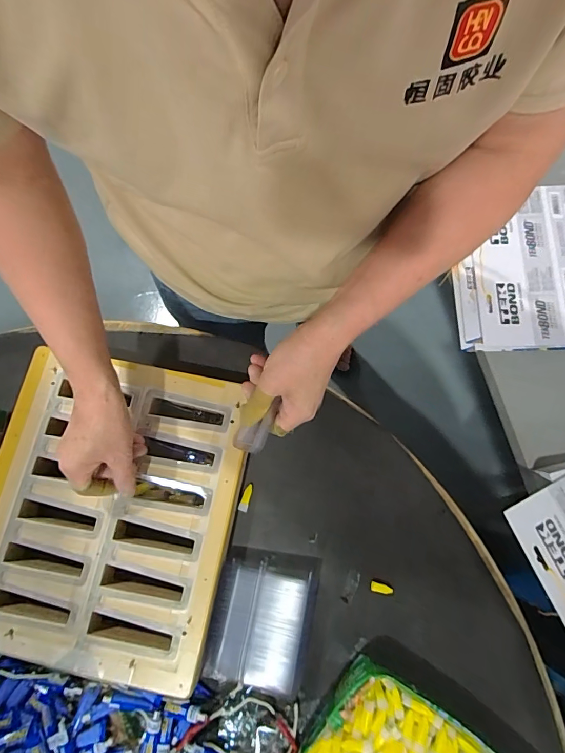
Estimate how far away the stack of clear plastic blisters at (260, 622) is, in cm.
45.5
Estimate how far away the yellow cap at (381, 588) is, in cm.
47.3
